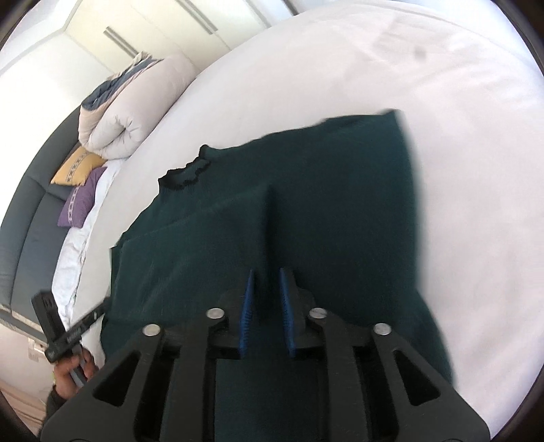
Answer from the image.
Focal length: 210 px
From this vantage point, how far off is the spot at [401, 203] in inches? Just the number.
4.4
What's the extra depth of the spot at [398, 235] beyond the spot at [186, 340] in inches? Just the number.
1.8
How much more distant from the viewpoint is the spot at [404, 130] than the spot at [398, 277] in inches? Just the number.
1.5
